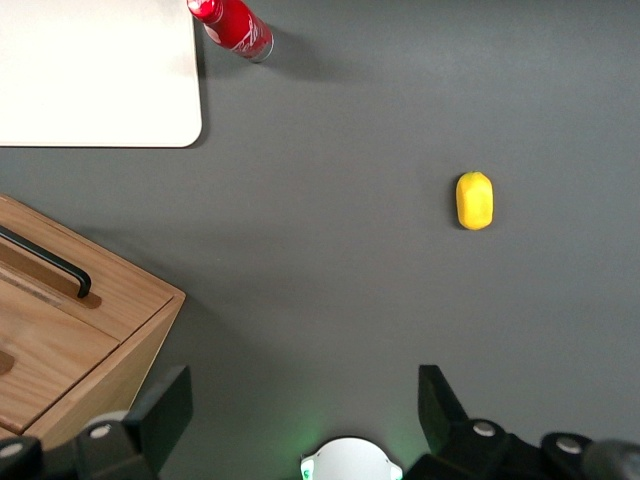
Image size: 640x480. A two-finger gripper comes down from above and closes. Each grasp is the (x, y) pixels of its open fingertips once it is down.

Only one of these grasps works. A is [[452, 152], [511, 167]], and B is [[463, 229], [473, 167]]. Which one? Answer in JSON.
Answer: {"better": "B", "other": "misses"}

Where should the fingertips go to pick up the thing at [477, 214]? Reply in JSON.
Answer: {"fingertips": [[450, 183], [493, 214]]}

